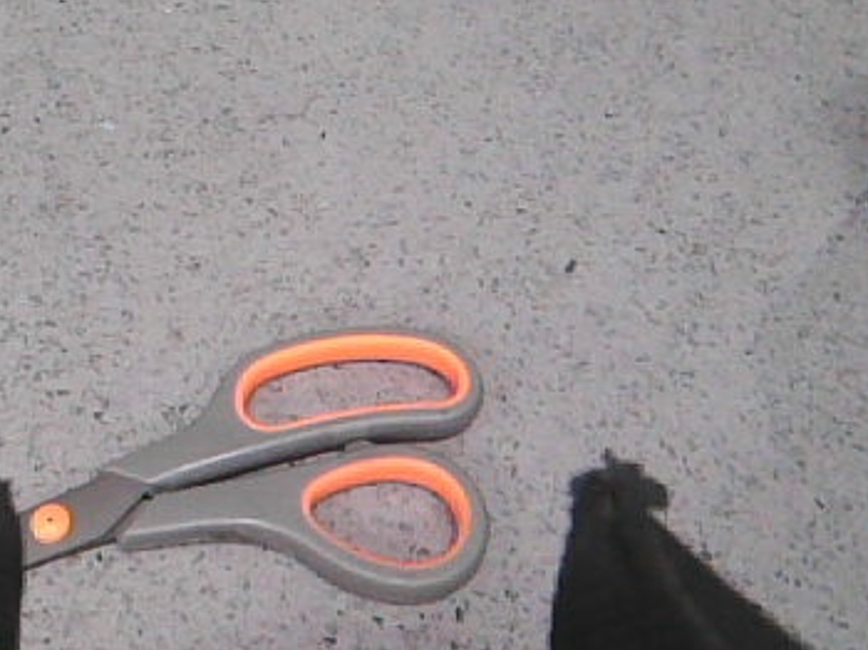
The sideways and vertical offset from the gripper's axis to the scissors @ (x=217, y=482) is 1.9 cm left and 10.3 cm down.
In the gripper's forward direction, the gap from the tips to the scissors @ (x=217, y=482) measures 17.8 cm.
